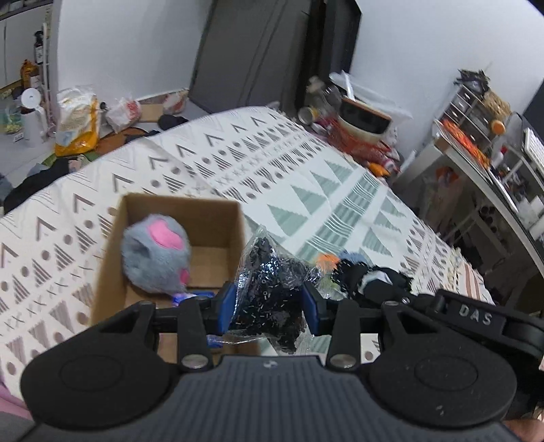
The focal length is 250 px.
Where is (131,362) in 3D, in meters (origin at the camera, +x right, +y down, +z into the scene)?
(-0.037, 0.036, 0.053)

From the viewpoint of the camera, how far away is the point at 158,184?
40.5 centimetres

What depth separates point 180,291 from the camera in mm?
283

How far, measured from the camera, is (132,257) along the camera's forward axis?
261 mm

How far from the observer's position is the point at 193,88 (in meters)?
1.477

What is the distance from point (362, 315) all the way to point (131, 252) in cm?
25.9

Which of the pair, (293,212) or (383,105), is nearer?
(293,212)

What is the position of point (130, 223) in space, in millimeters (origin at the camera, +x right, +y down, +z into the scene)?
(-182, -4, 299)

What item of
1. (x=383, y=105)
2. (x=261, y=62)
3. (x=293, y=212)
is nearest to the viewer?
(x=293, y=212)

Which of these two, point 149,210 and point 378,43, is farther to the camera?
point 378,43

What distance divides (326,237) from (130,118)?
47.61 inches

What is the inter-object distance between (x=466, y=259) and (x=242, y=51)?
1553 mm

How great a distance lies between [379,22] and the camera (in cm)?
71.4

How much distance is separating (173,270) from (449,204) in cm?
96.7

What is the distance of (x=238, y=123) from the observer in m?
0.600

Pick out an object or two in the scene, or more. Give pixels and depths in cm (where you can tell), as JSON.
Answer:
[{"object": "grey plush", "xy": [154, 253], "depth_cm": 25.1}, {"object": "cardboard box", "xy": [234, 224]}]

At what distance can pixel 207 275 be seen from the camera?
331mm

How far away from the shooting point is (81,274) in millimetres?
272
